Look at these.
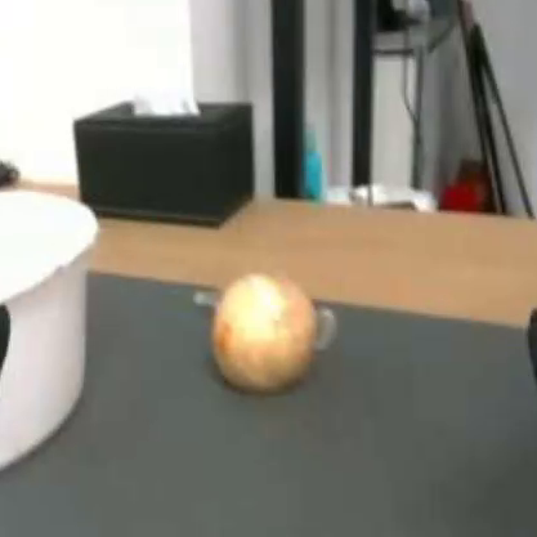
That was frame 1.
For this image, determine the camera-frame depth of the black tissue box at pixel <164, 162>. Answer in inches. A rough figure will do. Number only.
30
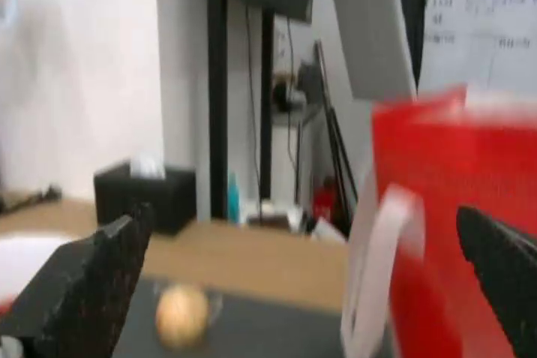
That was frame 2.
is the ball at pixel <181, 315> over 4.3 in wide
No
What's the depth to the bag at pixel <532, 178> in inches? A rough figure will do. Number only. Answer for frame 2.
6
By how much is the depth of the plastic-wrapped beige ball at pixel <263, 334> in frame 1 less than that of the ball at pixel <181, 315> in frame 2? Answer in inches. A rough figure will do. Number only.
3
